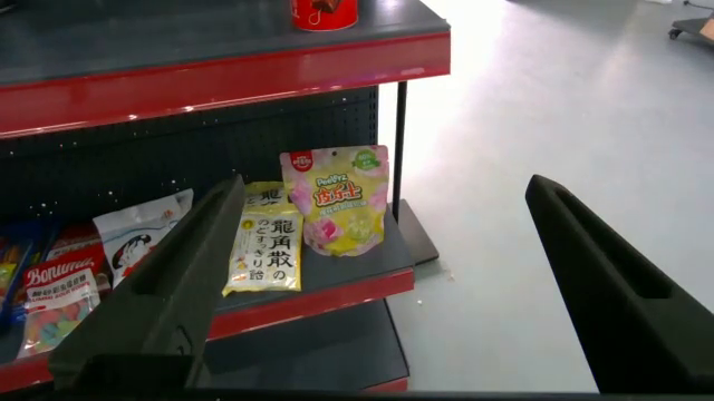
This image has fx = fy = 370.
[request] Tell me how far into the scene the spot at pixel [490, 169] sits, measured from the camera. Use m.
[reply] Close to 1.745 meters.
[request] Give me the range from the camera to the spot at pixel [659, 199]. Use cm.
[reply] About 165.1 centimeters.
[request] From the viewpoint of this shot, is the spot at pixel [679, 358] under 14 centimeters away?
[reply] yes
